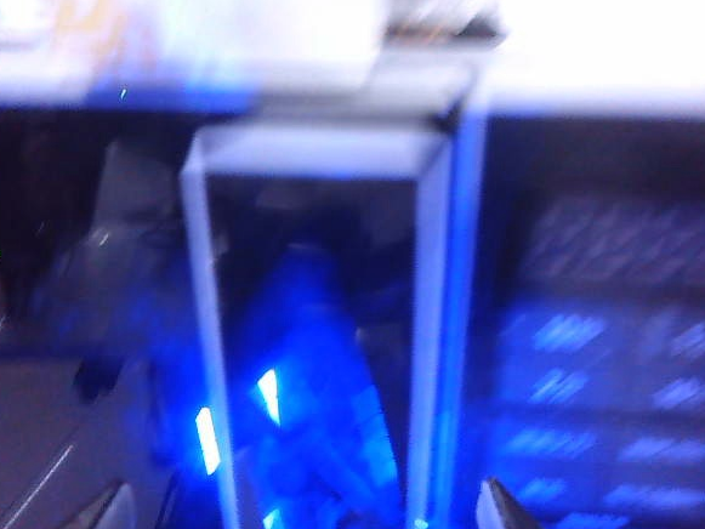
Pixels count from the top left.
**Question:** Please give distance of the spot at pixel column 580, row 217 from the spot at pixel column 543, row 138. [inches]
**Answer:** 0.7

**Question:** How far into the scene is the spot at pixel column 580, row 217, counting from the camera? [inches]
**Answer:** 4.3

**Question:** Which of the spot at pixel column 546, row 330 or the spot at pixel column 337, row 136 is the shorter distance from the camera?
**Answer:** spot at pixel column 337, row 136

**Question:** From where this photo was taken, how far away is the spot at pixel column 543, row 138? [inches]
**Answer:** 4.1

